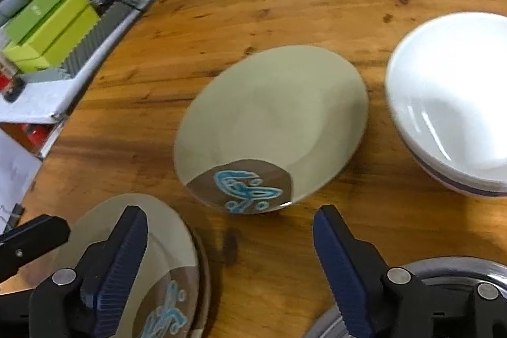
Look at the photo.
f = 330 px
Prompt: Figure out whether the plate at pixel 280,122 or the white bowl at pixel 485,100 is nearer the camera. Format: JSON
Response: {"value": "white bowl"}

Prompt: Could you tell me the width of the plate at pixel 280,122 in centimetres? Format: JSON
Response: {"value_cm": 14.7}

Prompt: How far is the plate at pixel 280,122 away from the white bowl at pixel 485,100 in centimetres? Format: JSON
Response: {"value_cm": 14.7}

